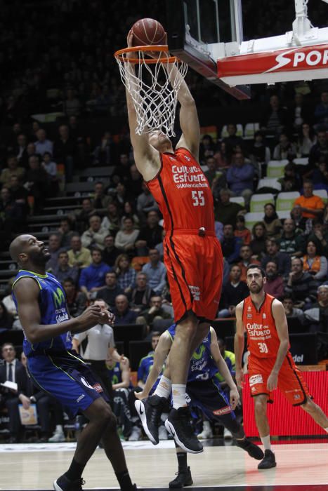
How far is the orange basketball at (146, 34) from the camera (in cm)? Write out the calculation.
Opposite edges: (131, 32), (165, 32)
Physical span ≈ 25.7 cm
Span in the image = 165 - 131 = 34 px
Focal length ≈ 790 px
Depth = focal length · physical span / span in the image = 790 · 25.7 / 34 = 597.1 cm
